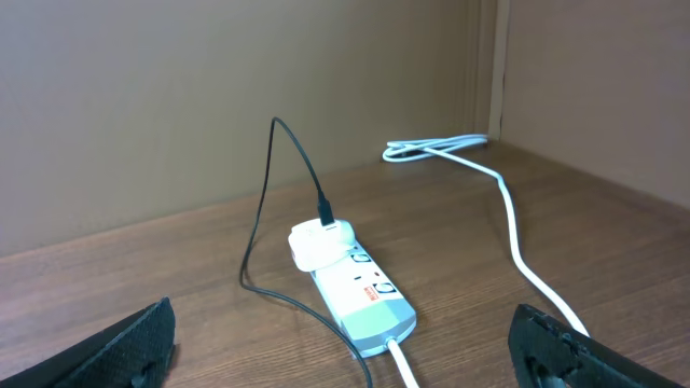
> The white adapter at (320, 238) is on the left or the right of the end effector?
Confirmed: left.
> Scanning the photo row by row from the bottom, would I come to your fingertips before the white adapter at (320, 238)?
Yes.
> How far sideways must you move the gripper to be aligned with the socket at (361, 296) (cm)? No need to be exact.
From here, 2cm to the right.
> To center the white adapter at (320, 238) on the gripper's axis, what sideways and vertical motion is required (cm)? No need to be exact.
Go 2cm to the left and 12cm down.
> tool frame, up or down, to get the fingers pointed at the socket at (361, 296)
The gripper should go down.
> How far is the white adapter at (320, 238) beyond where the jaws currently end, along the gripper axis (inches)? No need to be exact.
Approx. 9in.
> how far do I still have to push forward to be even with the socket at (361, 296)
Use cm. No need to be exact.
It's 18cm.
